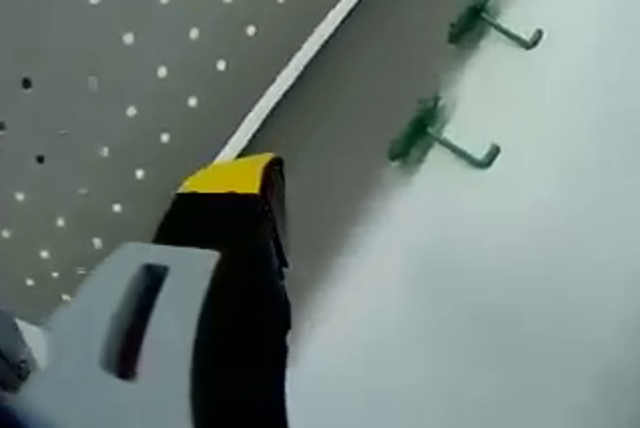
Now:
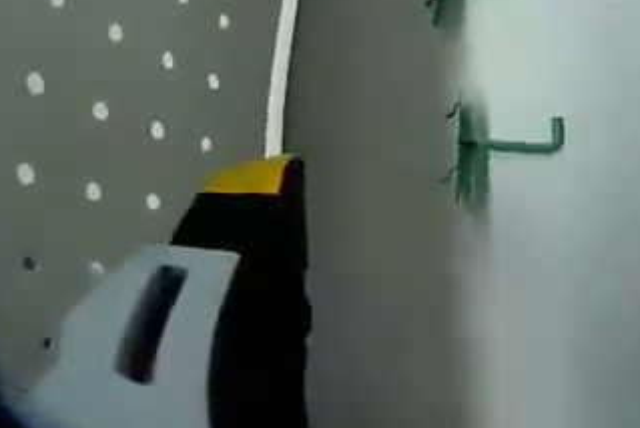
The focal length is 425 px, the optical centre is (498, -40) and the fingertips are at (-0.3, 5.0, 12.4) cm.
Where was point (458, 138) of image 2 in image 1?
[416, 120]
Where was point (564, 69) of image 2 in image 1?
[531, 115]
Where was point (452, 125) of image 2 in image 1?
[417, 108]
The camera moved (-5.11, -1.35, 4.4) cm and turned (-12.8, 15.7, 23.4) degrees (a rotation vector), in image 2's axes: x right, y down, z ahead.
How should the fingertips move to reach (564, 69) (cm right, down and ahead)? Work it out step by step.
Match in image 1: (531, 115)
Lens distortion: small
Corrected for the turn = (531, 115) rotated by (12.8, -15.7, -23.4) degrees = (455, 15)
Shift in x = 455 - 564 = -109 px
Pixels from centre = 455 - 498 = -43 px
Depth = (focal length · move right - pixels from centre · move ahead) / shift = (425 · (-5.11) - (-43) · 4.4) / (-109) = (-2171.75 - (-189.2)) / (-109) = -1982.55 / (-109) = 18.2 cm
Right of the camera ≈ 2.9 cm
Down from the camera ≈ 4.8 cm
Offset = (right, down, depth) - fingertips = (2.9, 4.8, 18.2) - (-0.3, 5.0, 12.4) = (3.2, -0.2, 5.8) cm
Would the fingertips close on that exact spot? no
